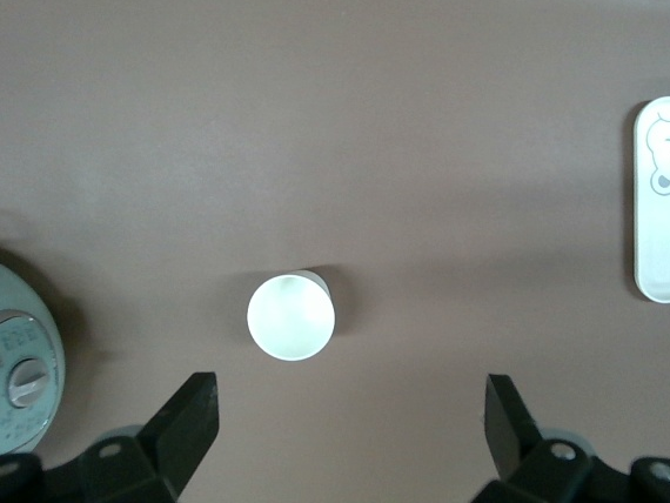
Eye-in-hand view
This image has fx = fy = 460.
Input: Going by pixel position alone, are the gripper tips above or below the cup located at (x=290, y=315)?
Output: The gripper tips appear below the cup located at (x=290, y=315) in the 2D image.
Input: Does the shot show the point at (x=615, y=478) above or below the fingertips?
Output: The point at (x=615, y=478) appears below the fingertips in the shot.
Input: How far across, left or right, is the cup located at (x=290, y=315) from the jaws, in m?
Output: Probably 0.069 metres to the left.
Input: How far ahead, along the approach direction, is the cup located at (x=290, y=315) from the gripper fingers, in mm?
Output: Around 239 millimetres to go.
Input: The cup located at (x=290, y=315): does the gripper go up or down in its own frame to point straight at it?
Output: Move the gripper down.
